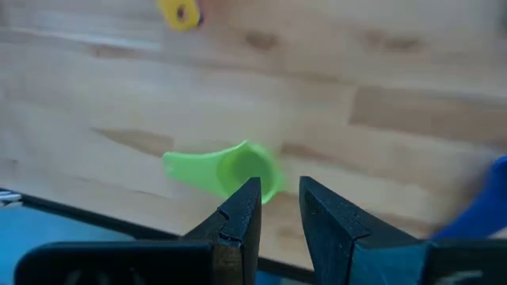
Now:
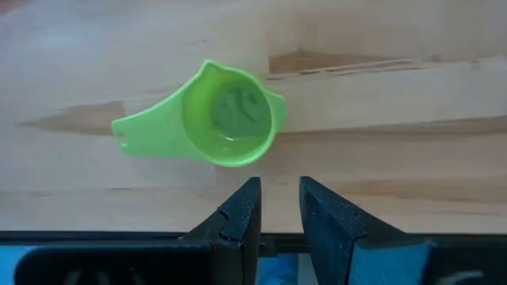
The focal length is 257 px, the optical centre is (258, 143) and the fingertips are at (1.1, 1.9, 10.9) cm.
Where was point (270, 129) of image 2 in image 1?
[272, 187]
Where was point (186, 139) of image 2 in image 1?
[216, 181]
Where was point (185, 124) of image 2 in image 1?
[217, 172]
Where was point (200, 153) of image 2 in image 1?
[221, 192]
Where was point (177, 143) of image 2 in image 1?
[208, 182]
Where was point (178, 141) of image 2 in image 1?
[210, 180]
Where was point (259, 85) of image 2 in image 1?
[273, 164]
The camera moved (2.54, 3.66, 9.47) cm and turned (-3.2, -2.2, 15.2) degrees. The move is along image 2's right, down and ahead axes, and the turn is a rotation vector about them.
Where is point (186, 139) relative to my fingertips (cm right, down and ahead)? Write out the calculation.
Same point in image 1: (216, 181)
Lens distortion: small
Corrected for the turn = (216, 181) rotated by (3.2, 2.2, -15.2) degrees = (236, 175)
Shift in x = 236 - 186 = 50 px
Pixels from centre = 236 - 258 = -22 px
Depth = (focal length × move right - pixels from centre × move ahead) / shift = (257 × 2.54 - (-22) × 9.47) / 50 = (652.78 - (-208.34)) / 50 = 861.12 / 50 = 17.2 cm
Right of the camera = (x - centre x) × depth / focal length = (186 - 258) × 17.2 / 257 = -4.8 cm
Down from the camera = (y - centre y) × depth / focal length = (139 - 143) × 17.2 / 257 = -0.3 cm
Offset = (right, down, depth) - fingertips = (-4.8, -0.3, 17.2) - (1.1, 1.9, 10.9) = (-5.9, -2.2, 6.3) cm
Is that point where the fingertips would close? no
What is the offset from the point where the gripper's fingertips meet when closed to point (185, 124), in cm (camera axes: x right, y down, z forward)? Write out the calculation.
Same point in image 1: (217, 172)
Lens distortion: small
Corrected for the turn = (217, 172) rotated by (3.2, 2.2, -15.2) degrees = (234, 166)
Shift in x = 234 - 185 = 49 px
Pixels from centre = 234 - 258 = -24 px
Depth = (focal length × move right - pixels from centre × move ahead) / shift = (257 × 2.54 - (-24) × 9.47) / 49 = (652.78 - (-227.28)) / 49 = 880.06 / 49 = 18.0 cm
Right of the camera = (x - centre x) × depth / focal length = (185 - 258) × 18.0 / 257 = -5.1 cm
Down from the camera = (y - centre y) × depth / focal length = (124 - 143) × 18.0 / 257 = -1.3 cm
Offset = (right, down, depth) - fingertips = (-5.1, -1.3, 18.0) - (1.1, 1.9, 10.9) = (-6.2, -3.2, 7.1) cm
Is that point where the fingertips would close? no
